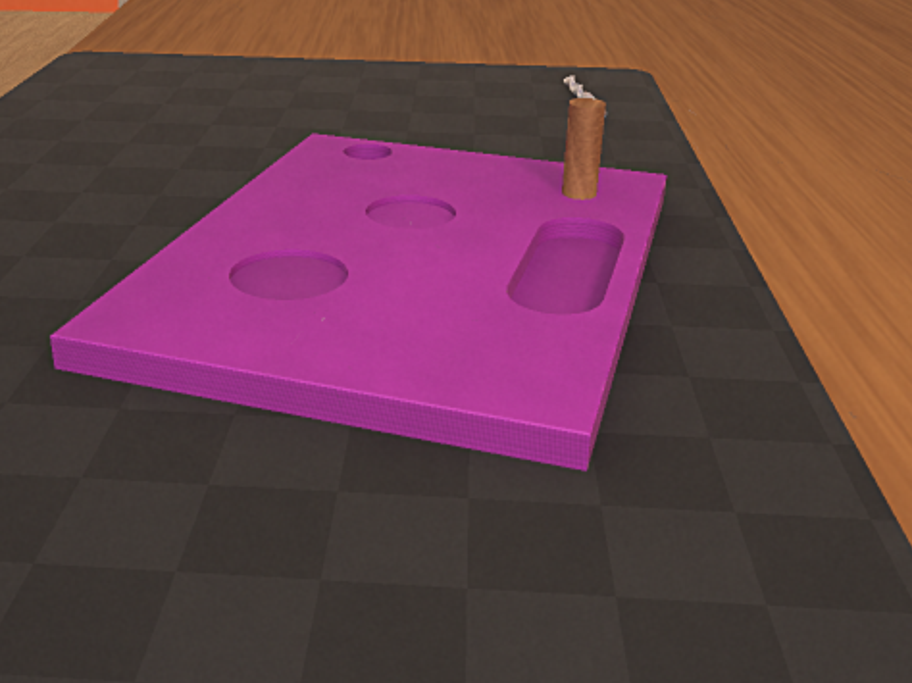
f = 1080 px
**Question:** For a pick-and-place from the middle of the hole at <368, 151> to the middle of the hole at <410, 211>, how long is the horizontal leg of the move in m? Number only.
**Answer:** 0.075

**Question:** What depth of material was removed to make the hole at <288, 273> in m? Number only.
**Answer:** 0.003

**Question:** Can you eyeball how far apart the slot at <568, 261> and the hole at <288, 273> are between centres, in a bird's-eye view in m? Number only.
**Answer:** 0.101

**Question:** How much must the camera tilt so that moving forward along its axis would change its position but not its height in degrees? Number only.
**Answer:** 29

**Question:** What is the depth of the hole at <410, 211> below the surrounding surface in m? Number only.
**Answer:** 0.003

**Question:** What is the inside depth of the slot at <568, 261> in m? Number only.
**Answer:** 0.009

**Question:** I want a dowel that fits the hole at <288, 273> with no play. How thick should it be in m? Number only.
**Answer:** 0.042

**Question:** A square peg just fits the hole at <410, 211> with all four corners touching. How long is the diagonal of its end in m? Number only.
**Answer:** 0.036

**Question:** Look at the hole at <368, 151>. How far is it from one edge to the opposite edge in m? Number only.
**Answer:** 0.022

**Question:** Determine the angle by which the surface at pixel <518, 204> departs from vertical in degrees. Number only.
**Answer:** 90

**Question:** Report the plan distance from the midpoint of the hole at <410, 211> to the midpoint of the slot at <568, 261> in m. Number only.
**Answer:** 0.073

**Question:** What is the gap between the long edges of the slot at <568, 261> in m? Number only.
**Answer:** 0.033

